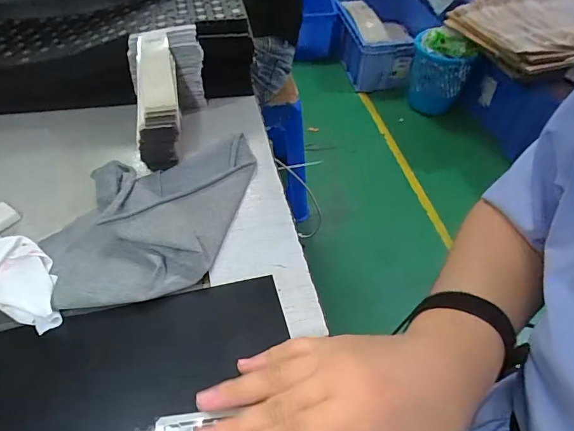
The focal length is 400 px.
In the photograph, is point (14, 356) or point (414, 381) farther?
point (14, 356)

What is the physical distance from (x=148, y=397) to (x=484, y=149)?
207.9 centimetres

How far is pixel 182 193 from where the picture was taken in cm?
36.0

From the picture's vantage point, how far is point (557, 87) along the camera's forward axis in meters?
1.904

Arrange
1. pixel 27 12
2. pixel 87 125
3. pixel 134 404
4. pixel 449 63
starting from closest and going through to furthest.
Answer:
pixel 134 404 → pixel 87 125 → pixel 27 12 → pixel 449 63

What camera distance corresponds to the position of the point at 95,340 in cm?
27.4

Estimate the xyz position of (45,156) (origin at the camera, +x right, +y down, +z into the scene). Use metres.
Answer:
(-0.261, -0.062, 0.421)

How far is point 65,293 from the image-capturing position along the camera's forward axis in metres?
0.289

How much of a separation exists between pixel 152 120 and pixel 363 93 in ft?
7.488

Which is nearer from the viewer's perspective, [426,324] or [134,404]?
[134,404]

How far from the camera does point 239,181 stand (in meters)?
0.382

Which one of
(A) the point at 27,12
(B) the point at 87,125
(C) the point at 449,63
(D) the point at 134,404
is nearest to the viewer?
(D) the point at 134,404

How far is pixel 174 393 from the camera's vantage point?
261 mm

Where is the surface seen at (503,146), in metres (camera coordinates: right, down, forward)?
(1.007, -0.313, 2.004)

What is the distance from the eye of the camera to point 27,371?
25.4cm

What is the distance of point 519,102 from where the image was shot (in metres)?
1.952

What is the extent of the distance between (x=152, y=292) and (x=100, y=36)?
12.10 inches

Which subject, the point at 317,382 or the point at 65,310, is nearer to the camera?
the point at 317,382

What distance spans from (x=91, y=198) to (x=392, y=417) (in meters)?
0.306

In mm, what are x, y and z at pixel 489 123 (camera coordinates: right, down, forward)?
(946, -421, 2024)

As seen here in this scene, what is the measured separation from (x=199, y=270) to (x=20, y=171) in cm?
25.2

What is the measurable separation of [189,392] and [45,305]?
0.126 meters

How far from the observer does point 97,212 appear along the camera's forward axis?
1.113 ft
